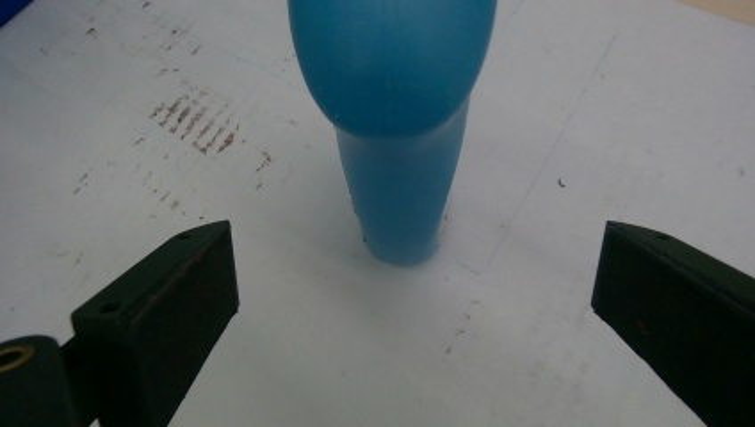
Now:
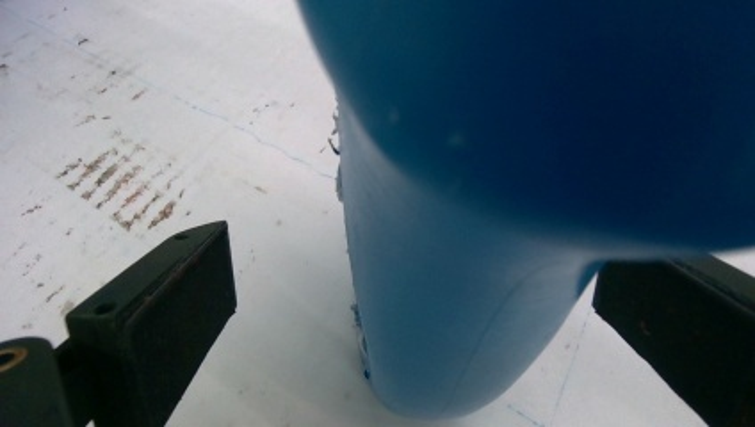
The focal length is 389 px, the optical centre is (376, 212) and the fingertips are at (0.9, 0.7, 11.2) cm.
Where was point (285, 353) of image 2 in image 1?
[315, 230]
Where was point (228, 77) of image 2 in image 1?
[263, 32]
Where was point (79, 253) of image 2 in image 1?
[175, 170]
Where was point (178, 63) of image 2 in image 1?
[222, 20]
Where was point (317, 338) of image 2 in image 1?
[336, 220]
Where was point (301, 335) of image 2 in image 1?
[325, 219]
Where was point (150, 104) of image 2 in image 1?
[206, 57]
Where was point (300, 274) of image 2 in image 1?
[322, 182]
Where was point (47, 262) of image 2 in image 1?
[156, 176]
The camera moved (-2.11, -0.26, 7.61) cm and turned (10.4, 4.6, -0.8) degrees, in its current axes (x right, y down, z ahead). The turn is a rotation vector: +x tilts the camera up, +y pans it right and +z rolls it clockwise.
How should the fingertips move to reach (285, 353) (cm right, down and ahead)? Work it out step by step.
Same point in image 1: (315, 230)
Lens distortion: small
Corrected for the turn = (315, 230) rotated by (-10.4, -4.6, 0.8) degrees = (280, 302)
Shift in y = 302 - 353 = -51 px
Pixels from centre = 302 - 212 = 90 px
Depth = (focal length * move down - pixels from centre * move ahead) / shift = (389 * (-0.26) - 90 * 7.61) / (-51) = (-101.14 - 684.9) / (-51) = -786.04 / (-51) = 15.4 cm
Right of the camera = (x - centre x) * depth / focal length = (285 - 376) * 15.4 / 389 = -3.6 cm
Down from the camera = (y - centre y) * depth / focal length = (353 - 212) * 15.4 / 389 = 5.6 cm
Offset = (right, down, depth) - fingertips = (-3.6, 5.6, 15.4) - (0.9, 0.7, 11.2) = (-4.5, 4.9, 4.2) cm
Would closing now pinch that exact spot? no
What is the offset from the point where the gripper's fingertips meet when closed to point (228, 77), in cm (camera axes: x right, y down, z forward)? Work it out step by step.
Same point in image 1: (263, 32)
Lens distortion: small
Corrected for the turn = (263, 32) rotated by (-10.4, -4.6, 0.8) degrees = (239, 107)
Shift in y = 107 - 77 = 30 px
Pixels from centre = 107 - 212 = -105 px
Depth = (focal length * move down - pixels from centre * move ahead) / shift = (389 * (-0.26) - (-105) * 7.61) / 30 = (-101.14 - (-799.05)) / 30 = 697.91 / 30 = 23.3 cm
Right of the camera = (x - centre x) * depth / focal length = (228 - 376) * 23.3 / 389 = -8.9 cm
Down from the camera = (y - centre y) * depth / focal length = (77 - 212) * 23.3 / 389 = -8.1 cm
Offset = (right, down, depth) - fingertips = (-8.9, -8.1, 23.3) - (0.9, 0.7, 11.2) = (-9.8, -8.8, 12.1) cm
Would closing now pinch that exact spot? no
